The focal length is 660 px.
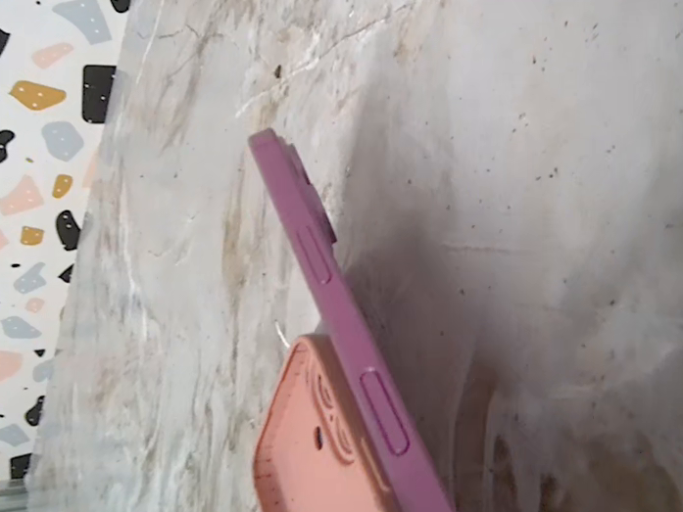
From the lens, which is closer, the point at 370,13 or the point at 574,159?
the point at 574,159

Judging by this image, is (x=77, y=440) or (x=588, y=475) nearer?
(x=588, y=475)

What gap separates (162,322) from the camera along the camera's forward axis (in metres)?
0.418

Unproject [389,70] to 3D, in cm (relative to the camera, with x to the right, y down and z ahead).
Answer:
(1.7, -5.6, 21.3)

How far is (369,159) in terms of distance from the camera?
220 millimetres

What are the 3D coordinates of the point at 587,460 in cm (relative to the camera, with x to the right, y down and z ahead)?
(5.3, 4.1, 13.5)

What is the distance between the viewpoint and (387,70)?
0.213 m

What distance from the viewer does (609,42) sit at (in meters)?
0.135

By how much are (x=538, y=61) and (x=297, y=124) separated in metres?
0.133

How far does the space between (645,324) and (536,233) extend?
1.38 inches

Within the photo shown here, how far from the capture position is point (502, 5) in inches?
6.51

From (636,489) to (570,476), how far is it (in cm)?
1.7

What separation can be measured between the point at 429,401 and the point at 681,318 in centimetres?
8.2

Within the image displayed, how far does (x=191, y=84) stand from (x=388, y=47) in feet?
0.704

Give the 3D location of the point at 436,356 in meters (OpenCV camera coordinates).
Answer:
(0.028, 0.026, 0.183)

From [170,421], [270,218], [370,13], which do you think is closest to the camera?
[370,13]

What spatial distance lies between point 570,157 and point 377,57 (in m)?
0.095

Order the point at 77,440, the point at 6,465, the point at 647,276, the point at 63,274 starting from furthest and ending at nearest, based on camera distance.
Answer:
the point at 6,465 → the point at 63,274 → the point at 77,440 → the point at 647,276

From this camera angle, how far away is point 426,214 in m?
0.190

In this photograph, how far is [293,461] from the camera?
0.821ft

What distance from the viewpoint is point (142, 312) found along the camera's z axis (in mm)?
459

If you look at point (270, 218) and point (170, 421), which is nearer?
point (270, 218)

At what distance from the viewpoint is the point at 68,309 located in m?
0.712
